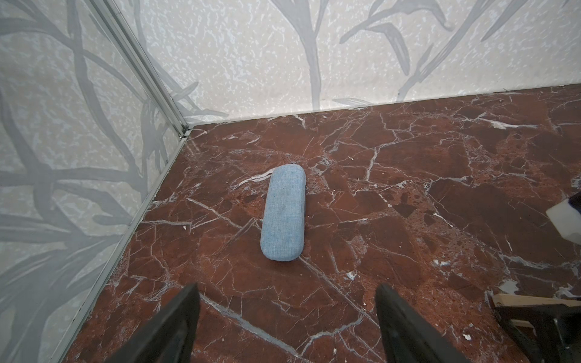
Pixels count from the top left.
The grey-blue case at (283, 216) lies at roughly 29.3 cm from the camera.
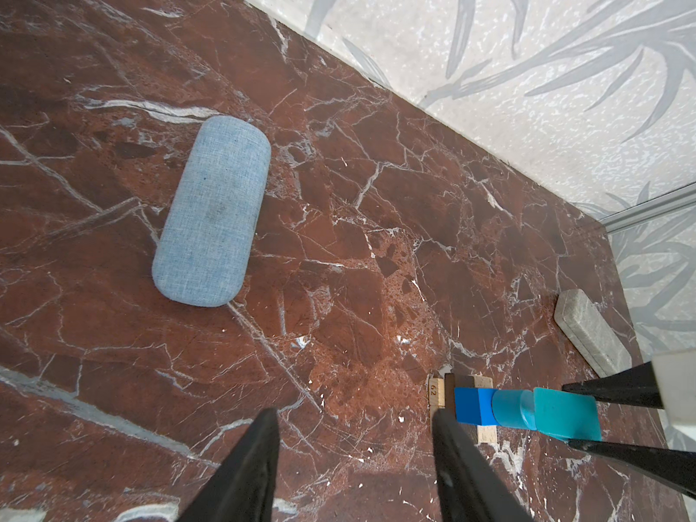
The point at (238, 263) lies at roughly 22.7 cm from the camera.
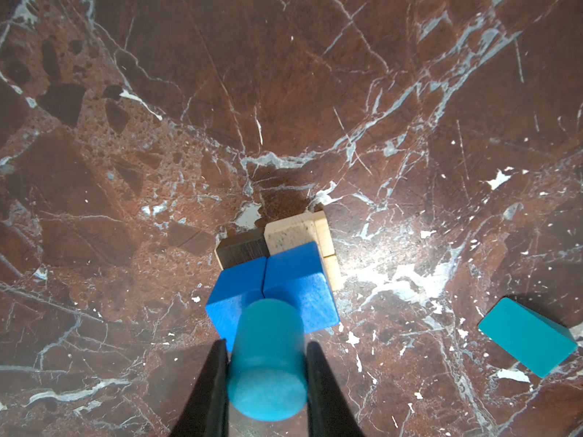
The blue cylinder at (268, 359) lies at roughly 8.1 cm from the camera.
